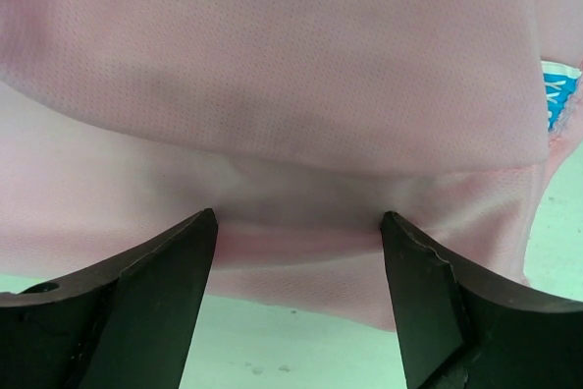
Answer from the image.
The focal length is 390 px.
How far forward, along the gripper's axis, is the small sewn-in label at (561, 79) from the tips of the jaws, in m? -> 0.017 meters
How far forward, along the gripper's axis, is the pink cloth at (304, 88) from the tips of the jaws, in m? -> 0.016 meters
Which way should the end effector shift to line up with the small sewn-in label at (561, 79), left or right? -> Right
